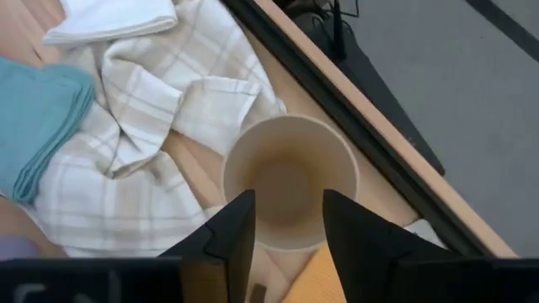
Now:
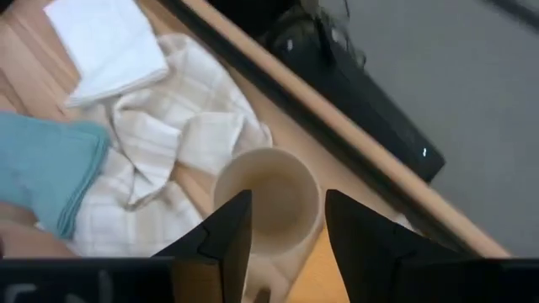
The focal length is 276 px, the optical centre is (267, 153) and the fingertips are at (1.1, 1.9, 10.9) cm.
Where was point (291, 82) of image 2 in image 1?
[318, 58]
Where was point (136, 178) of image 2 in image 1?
[121, 141]
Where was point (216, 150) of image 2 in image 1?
[222, 121]
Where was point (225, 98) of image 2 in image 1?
[239, 63]
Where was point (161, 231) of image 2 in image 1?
[146, 206]
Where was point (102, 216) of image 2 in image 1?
[75, 181]
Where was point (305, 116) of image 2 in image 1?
[328, 96]
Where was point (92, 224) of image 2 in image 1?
[61, 189]
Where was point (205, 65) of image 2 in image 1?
[221, 21]
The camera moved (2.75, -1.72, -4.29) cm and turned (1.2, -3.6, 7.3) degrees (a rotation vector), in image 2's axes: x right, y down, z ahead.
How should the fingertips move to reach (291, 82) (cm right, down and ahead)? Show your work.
Same point in image 1: (318, 58)
Lens distortion: small
Corrected for the turn = (318, 58) rotated by (-1.2, 3.6, -7.3) degrees = (323, 56)
Shift in x = 323 - 291 = 32 px
Pixels from centre = 323 - 267 = 56 px
Depth = (focal length * move right - pixels from centre * move ahead) / shift = (276 * 2.75 - 56 * (-4.29)) / 32 = (759 - (-240.24)) / 32 = 999.24 / 32 = 31.2 cm
Right of the camera = (x - centre x) * depth / focal length = (291 - 267) * 31.2 / 276 = 2.7 cm
Down from the camera = (y - centre y) * depth / focal length = (82 - 153) * 31.2 / 276 = -8.0 cm
Offset = (right, down, depth) - fingertips = (2.7, -8.0, 31.2) - (1.1, 1.9, 10.9) = (1.6, -9.9, 20.3) cm
Is that point where the fingertips would close? no
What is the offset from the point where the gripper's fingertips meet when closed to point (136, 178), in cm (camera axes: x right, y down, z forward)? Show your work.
Same point in image 1: (121, 141)
Lens distortion: small
Corrected for the turn = (121, 141) rotated by (-1.2, 3.6, -7.3) degrees = (143, 164)
Shift in y = 164 - 178 = -14 px
Pixels from centre = 164 - 153 = 11 px
Depth = (focal length * move down - pixels from centre * move ahead) / shift = (276 * (-1.72) - 11 * (-4.29)) / (-14) = (-474.72 - (-47.19)) / (-14) = -427.53 / (-14) = 30.5 cm
Right of the camera ~ -14.7 cm
Down from the camera ~ 2.7 cm
Offset = (right, down, depth) - fingertips = (-14.7, 2.7, 30.5) - (1.1, 1.9, 10.9) = (-15.8, 0.8, 19.6) cm
Is that point where the fingertips would close? no
